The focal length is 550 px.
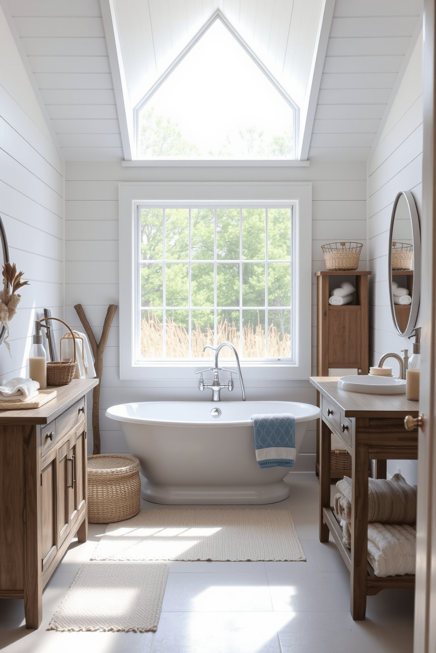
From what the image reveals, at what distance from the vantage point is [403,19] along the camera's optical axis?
10.6 feet

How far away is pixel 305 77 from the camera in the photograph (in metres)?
3.94

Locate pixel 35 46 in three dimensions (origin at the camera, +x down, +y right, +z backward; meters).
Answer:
(-1.72, -1.12, -3.38)

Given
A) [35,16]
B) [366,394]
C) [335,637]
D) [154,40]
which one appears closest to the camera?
[335,637]

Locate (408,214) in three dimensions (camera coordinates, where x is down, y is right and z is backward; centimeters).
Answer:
(-65, 112, -323)

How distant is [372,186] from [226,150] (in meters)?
1.19

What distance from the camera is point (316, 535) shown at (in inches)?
125

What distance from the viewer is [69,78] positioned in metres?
3.61

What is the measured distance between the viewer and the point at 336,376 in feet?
11.1

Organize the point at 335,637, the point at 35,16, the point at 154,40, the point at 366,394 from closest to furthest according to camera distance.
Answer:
1. the point at 335,637
2. the point at 366,394
3. the point at 35,16
4. the point at 154,40

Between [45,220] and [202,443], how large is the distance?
187 cm

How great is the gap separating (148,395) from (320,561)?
6.57ft

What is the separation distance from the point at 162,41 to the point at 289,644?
3790 mm

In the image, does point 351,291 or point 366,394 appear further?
point 351,291

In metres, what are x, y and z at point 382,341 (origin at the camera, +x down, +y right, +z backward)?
(0.11, 1.18, -3.96)

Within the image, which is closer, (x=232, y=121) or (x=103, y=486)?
(x=103, y=486)

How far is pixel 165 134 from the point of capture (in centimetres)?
439

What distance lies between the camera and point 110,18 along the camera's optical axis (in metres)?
3.23

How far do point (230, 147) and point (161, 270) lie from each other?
3.71 ft

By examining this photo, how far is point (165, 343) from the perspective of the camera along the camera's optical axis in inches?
178

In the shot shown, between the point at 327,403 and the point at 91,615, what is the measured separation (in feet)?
4.88

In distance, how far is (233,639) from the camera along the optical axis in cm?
216

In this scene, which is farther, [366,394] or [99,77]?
[99,77]
